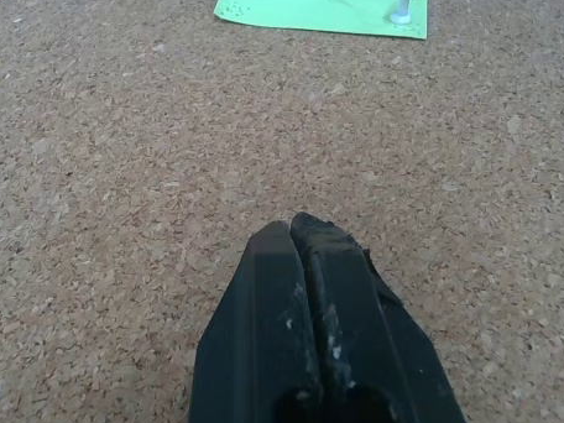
Estimate how far from the lens the white pin at pixel column 402, row 1 is.

The distance from the camera to the white pin at pixel column 402, row 1 is 6.6 in.

Camera-wise, pixel column 8, row 314 or pixel column 382, row 32, which is closer?

Depth-wise, of pixel column 8, row 314 and pixel column 382, row 32, the nearer is pixel column 8, row 314.

Depth reading at pixel column 59, row 123?

The distance from the camera to pixel column 59, row 123 is 5.3 in.

Say the depth of pixel column 379, row 78.

Pixel column 379, row 78 lies at roughly 5.9 in from the camera.

